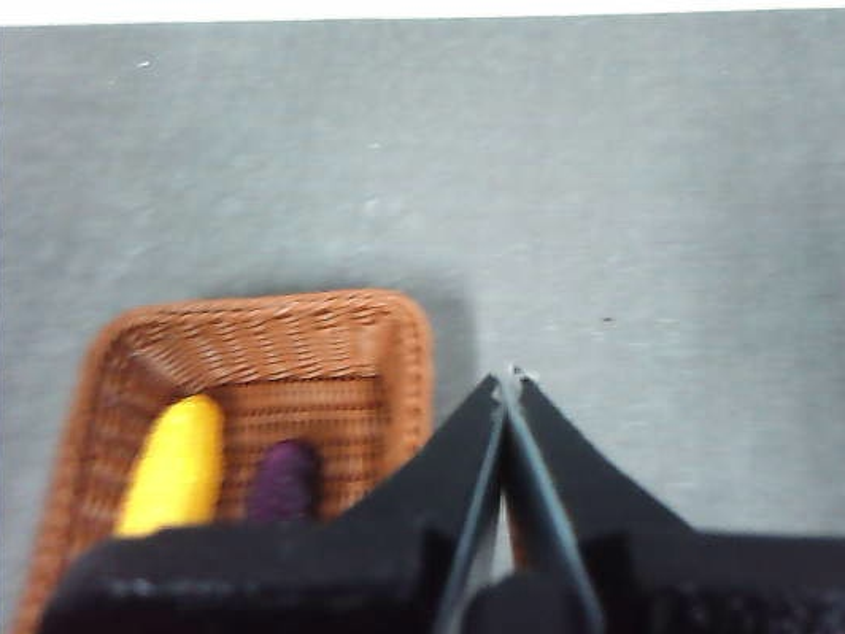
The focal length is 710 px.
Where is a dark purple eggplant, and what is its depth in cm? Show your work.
Pixel: (283, 479)
Edge pixels: (250, 480), (321, 480)
Size in pixels = 321 - 250 = 71 px
Actual size: about 3.7 cm
Distance from the camera = focal length * actual size / size in pixels = 710 * 3.7 / 71 = 37.0 cm
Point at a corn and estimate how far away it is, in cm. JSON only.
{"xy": [173, 466], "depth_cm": 38.3}
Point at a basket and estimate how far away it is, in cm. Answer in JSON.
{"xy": [246, 351], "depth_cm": 43.0}
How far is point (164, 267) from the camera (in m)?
0.49
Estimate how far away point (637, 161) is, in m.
0.53
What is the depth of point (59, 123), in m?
0.56
